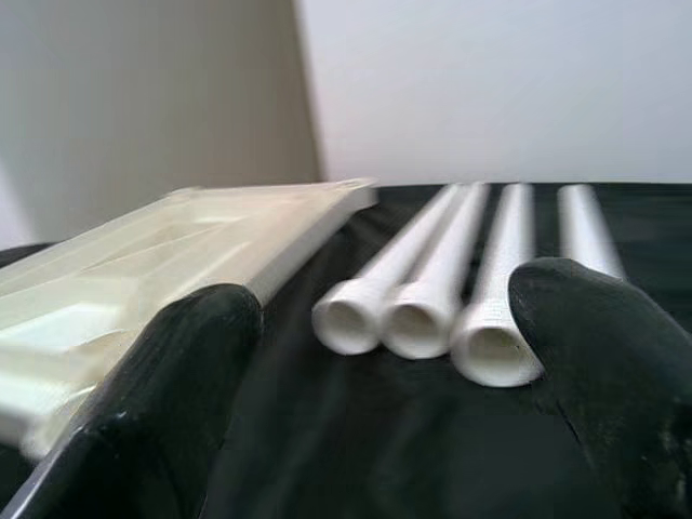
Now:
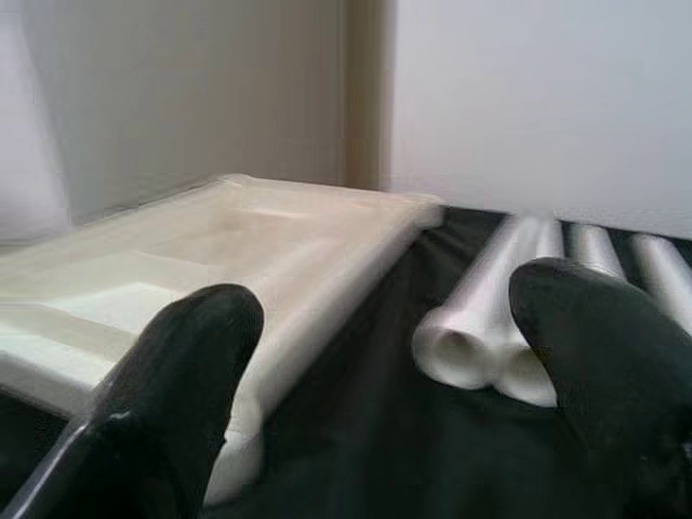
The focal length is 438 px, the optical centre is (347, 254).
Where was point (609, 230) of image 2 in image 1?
[536, 186]
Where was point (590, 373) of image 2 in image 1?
on the gripper
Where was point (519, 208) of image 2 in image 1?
[453, 178]
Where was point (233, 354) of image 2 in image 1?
on the gripper
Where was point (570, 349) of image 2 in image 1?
on the gripper
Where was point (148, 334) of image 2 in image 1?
on the gripper
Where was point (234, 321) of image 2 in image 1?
on the gripper
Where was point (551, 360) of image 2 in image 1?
on the gripper
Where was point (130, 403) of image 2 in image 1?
on the gripper
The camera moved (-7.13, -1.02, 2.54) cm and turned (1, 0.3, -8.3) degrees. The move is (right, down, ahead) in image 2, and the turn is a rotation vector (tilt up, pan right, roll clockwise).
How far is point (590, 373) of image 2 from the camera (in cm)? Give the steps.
Same point in image 1: it moves with the camera, so can't triangulate
Depth ≈ 7.1 cm
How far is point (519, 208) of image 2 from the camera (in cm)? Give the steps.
Same point in image 1: (453, 178)
Lens distortion: small
With the camera's turn undone = (453, 178) rotated by (-1, -0.3, 8.3) degrees = (460, 202)
Disparity in x = 460 - 519 = -59 px
Pixels from centre = 460 - 347 = 113 px
Depth = (focal length · move right - pixels from centre · move ahead) / disparity = (438 · (-7.13) - 113 · 2.54) / (-59) = (-3122.94 - 287.02) / (-59) = -3409.96 / (-59) = 57.8 cm
